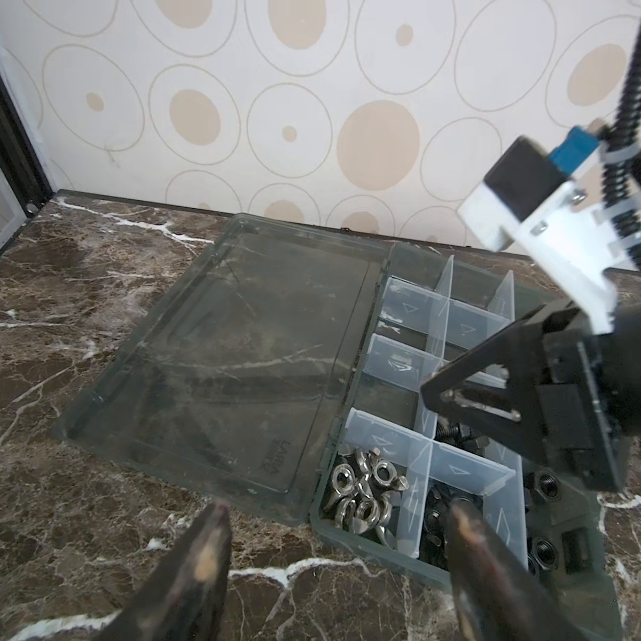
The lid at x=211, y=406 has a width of 20.6 cm.
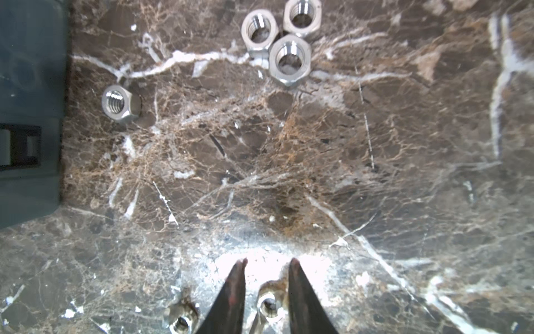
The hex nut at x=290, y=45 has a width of 2.3 cm.
